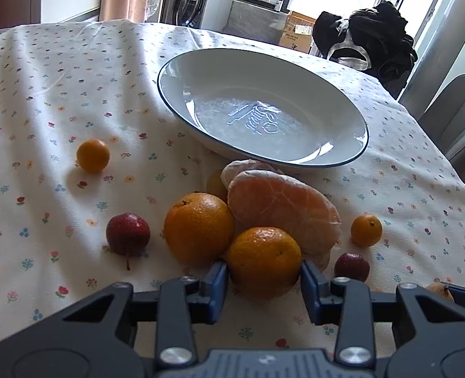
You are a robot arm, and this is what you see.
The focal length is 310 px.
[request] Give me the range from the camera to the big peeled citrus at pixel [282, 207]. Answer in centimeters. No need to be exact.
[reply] 17 centimeters
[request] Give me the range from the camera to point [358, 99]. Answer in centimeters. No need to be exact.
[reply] 41 centimeters
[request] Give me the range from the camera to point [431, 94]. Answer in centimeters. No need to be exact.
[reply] 109 centimeters
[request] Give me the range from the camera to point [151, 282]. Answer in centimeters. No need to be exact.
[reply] 17 centimeters
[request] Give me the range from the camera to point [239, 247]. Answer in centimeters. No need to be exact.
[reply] 14 centimeters
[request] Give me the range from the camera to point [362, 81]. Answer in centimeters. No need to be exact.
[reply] 50 centimeters
